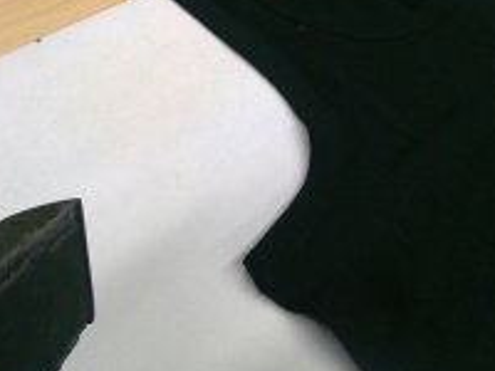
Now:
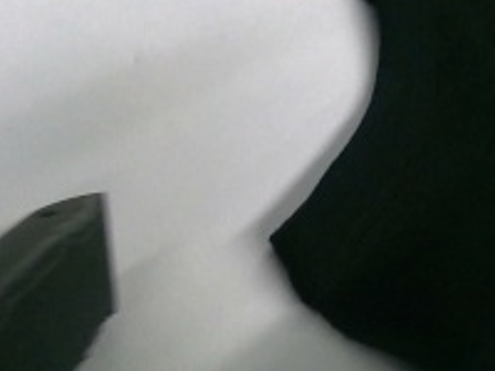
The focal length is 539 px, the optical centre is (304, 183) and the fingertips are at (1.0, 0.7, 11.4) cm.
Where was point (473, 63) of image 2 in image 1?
[369, 154]
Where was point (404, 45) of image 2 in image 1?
[324, 151]
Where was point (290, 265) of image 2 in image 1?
[254, 274]
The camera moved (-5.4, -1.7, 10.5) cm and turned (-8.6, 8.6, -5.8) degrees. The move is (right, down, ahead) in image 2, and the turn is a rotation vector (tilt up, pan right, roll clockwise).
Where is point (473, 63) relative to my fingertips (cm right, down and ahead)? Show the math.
Same point in image 1: (369, 154)
Lens distortion: small
With the camera's turn undone = (369, 154) rotated by (8.6, -8.6, 5.8) degrees = (295, 75)
Shift in x = 295 − 473 = -178 px
Pixels from centre = 295 − 304 = -9 px
Depth = (focal length × move right − pixels from centre × move ahead) / shift = (539 × (-5.4) − (-9) × 10.5) / (-178) = (-2910.6 − (-94.5)) / (-178) = -2816.1 / (-178) = 15.8 cm
Right of the camera = (x − centre x) × depth / focal length = (473 − 304) × 15.8 / 539 = 5.0 cm
Down from the camera = (y − centre y) × depth / focal length = (63 − 183) × 15.8 / 539 = -3.5 cm
Offset = (right, down, depth) − fingertips = (5.0, -3.5, 15.8) − (1.0, 0.7, 11.4) = (4.0, -4.2, 4.4) cm
Would the fingertips close on that exact spot? no
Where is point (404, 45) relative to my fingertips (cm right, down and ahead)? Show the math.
Same point in image 1: (324, 151)
Lens distortion: small
With the camera's turn undone = (324, 151) rotated by (8.6, -8.6, 5.8) degrees = (250, 66)
Shift in x = 250 − 404 = -154 px
Pixels from centre = 250 − 304 = -54 px
Depth = (focal length × move right − pixels from centre × move ahead) / shift = (539 × (-5.4) − (-54) × 10.5) / (-154) = (-2910.6 − (-567)) / (-154) = -2343.6 / (-154) = 15.2 cm
Right of the camera = (x − centre x) × depth / focal length = (404 − 304) × 15.2 / 539 = 2.8 cm
Down from the camera = (y − centre y) × depth / focal length = (45 − 183) × 15.2 / 539 = -3.9 cm
Offset = (right, down, depth) − fingertips = (2.8, -3.9, 15.2) − (1.0, 0.7, 11.4) = (1.8, -4.6, 3.8) cm
Would the fingertips close on that exact spot? no
